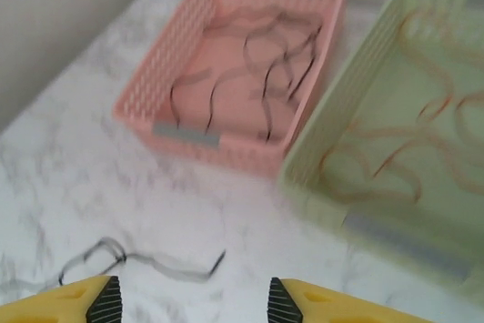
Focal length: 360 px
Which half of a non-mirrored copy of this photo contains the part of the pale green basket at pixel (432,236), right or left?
Right
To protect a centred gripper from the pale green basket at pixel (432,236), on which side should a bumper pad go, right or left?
Right
